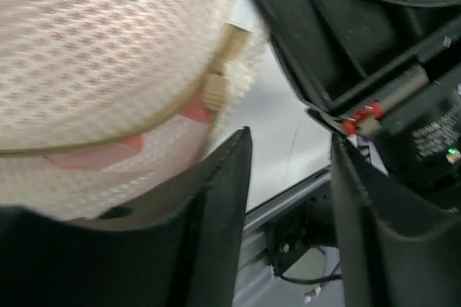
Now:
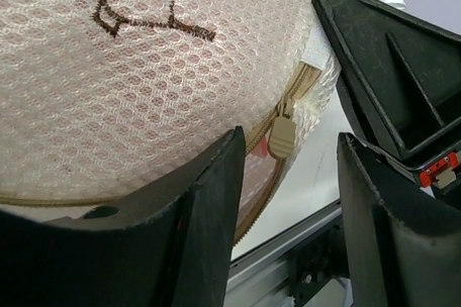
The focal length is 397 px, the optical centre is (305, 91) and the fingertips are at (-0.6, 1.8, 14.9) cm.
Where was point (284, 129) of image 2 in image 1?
[217, 85]
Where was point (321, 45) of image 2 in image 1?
[249, 9]
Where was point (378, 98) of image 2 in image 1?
[304, 56]
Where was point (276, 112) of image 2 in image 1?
[208, 70]
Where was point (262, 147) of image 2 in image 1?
[196, 102]
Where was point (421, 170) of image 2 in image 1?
[345, 119]
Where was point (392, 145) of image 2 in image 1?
[319, 99]
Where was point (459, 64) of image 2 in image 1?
[385, 21]
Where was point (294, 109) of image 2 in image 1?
[226, 68]
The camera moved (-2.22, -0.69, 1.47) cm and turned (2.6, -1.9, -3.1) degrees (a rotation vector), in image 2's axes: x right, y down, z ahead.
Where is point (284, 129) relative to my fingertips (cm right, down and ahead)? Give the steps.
Same point in image 1: (217, 85)
Lens distortion: small
Without the rotation = (217, 85) rotated by (-2.6, 1.9, 3.1) degrees = (231, 99)
Disparity in x = 231 - 284 = -53 px
Pixels from centre = 231 - 305 = -74 px
Depth = (focal length * move right - pixels from centre * move ahead) / disparity = (397 * (-2.22) - (-74) * 1.47) / (-53) = (-881.34 - (-108.78)) / (-53) = -772.56 / (-53) = 14.6 cm
Right of the camera = (x - centre x) * depth / focal length = (284 - 305) * 14.6 / 397 = -0.8 cm
Down from the camera = (y - centre y) * depth / focal length = (129 - 91) * 14.6 / 397 = 1.4 cm
From the fingertips = (right, down, depth) - fingertips = (-0.8, 1.4, 14.6) - (-0.6, 1.8, 14.9) = (-0.2, -0.4, -0.3) cm
Between the fingers? yes
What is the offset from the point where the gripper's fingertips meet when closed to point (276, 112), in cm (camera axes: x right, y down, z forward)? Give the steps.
Same point in image 1: (208, 70)
Lens distortion: small
Without the rotation = (208, 70) rotated by (-2.6, 1.9, 3.1) degrees = (223, 83)
Disparity in x = 223 - 276 = -53 px
Pixels from centre = 223 - 305 = -82 px
Depth = (focal length * move right - pixels from centre * move ahead) / disparity = (397 * (-2.22) - (-82) * 1.47) / (-53) = (-881.34 - (-120.54)) / (-53) = -760.8 / (-53) = 14.4 cm
Right of the camera = (x - centre x) * depth / focal length = (276 - 305) * 14.4 / 397 = -1.1 cm
Down from the camera = (y - centre y) * depth / focal length = (112 - 91) * 14.4 / 397 = 0.8 cm
From the fingertips = (right, down, depth) - fingertips = (-1.1, 0.8, 14.4) - (-0.6, 1.8, 14.9) = (-0.5, -1.0, -0.5) cm
Between the fingers? maybe
